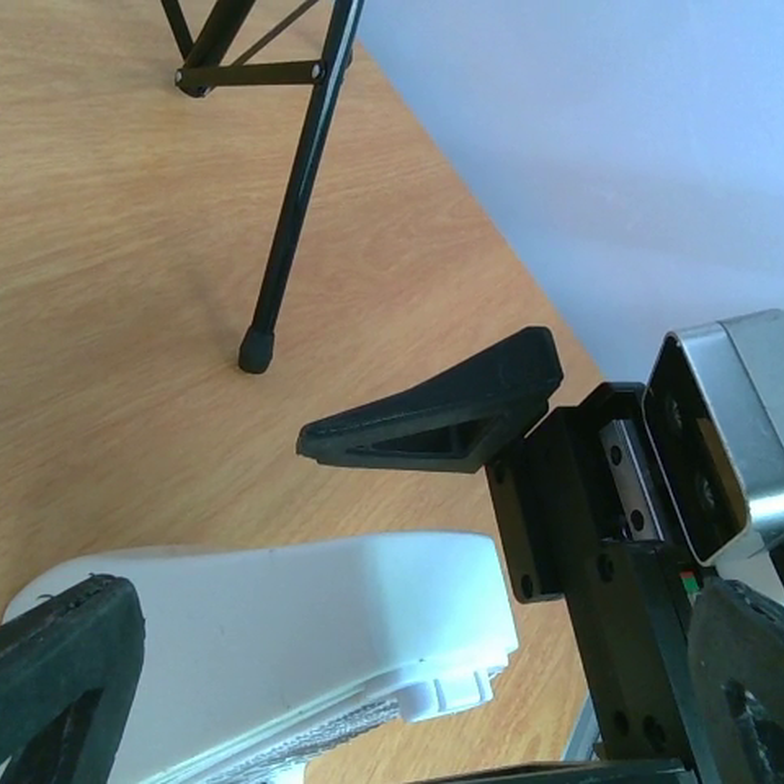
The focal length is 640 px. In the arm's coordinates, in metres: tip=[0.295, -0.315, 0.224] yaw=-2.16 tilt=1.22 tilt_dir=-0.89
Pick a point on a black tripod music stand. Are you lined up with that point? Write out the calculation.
Black tripod music stand: pixel (200, 74)
Spot straight below the gripper: (275, 669)
Gap right in the image: about -0.047 m
Gap up in the image: about 0.367 m
Image right, in the arm's axes = (cos(yaw), sin(yaw)) = (cos(-2.16), sin(-2.16)) = (-0.556, -0.831)
Image up, in the arm's axes = (-sin(yaw), cos(yaw)) = (0.831, -0.556)
Move = gap right * image right + gap up * image up = -0.047 * (-0.556, -0.831) + 0.367 * (0.831, -0.556) = (0.331, -0.165) m
New position = tip + move = (0.295, -0.315) + (0.331, -0.165) = (0.626, -0.480) m
Distance to move = sqrt(0.331^2 + (-0.165)^2) = 0.370 m
Lined up (within 0.02 m)? 0.370 >= 0.02, so no
